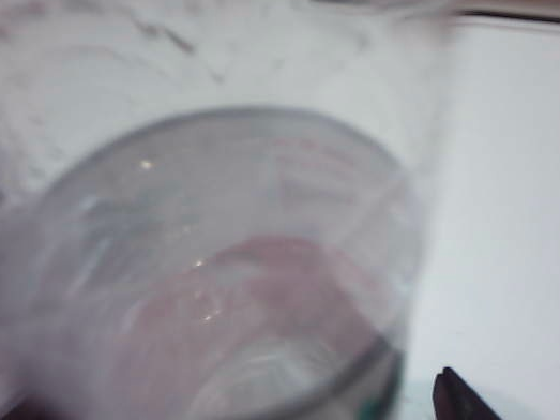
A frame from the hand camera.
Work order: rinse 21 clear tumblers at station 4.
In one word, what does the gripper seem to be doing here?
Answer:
Grasping
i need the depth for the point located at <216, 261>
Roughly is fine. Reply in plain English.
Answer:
Looks like 244 mm.
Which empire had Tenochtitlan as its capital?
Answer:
The Aztec Empire
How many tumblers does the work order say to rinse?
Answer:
The work order says to rinse 21 clear tumblers.
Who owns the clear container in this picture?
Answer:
The photo doesn't show who owns it, so I can't tell.
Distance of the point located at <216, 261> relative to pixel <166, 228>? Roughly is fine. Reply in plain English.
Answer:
The distance is about 39 mm.
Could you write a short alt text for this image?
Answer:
A blurry close-up of a see-through container with a pinkish patch visible in it, against a pale surface.
